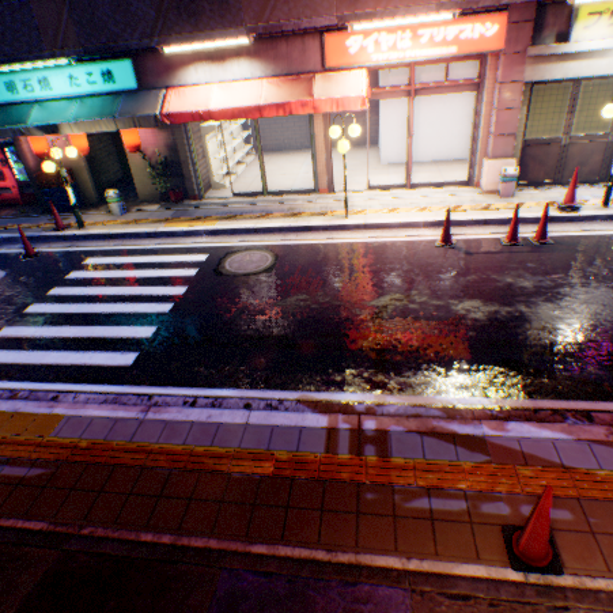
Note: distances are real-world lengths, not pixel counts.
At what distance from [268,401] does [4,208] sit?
14.0 meters

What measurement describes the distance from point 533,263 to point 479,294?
169 cm

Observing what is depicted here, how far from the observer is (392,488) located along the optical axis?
452cm

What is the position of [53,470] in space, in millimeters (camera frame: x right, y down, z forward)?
(-2944, 1898, 4999)

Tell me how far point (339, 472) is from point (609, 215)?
8959 mm

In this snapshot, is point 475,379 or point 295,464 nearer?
point 295,464

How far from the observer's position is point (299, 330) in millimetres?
7339

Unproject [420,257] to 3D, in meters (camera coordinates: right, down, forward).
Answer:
(2.38, -1.05, 9.24)

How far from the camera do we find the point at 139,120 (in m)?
10.9

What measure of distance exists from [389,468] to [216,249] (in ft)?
23.8

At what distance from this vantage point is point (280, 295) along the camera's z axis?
8381 millimetres

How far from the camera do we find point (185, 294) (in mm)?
8737

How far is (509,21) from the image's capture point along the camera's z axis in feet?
31.1

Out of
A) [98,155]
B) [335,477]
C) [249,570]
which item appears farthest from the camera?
[98,155]

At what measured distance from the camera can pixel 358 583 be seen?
373 cm

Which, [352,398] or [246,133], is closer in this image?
[352,398]

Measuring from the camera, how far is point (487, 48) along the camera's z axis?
32.3ft

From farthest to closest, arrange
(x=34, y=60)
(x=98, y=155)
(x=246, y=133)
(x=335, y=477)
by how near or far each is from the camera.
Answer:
(x=246, y=133)
(x=98, y=155)
(x=34, y=60)
(x=335, y=477)

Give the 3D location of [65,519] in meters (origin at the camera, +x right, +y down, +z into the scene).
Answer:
(-2.49, 2.19, 4.47)

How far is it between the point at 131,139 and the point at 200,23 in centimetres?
405

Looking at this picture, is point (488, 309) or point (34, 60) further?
point (34, 60)

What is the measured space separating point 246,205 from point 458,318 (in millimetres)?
7381

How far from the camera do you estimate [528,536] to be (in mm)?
3765
